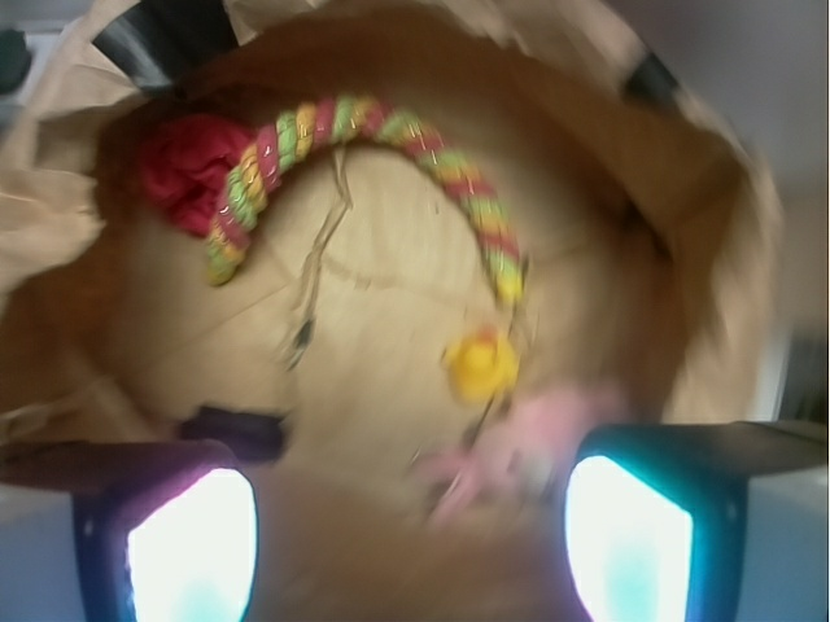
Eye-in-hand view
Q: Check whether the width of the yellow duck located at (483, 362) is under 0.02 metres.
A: no
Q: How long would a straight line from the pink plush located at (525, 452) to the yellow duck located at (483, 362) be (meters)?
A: ~0.045 metres
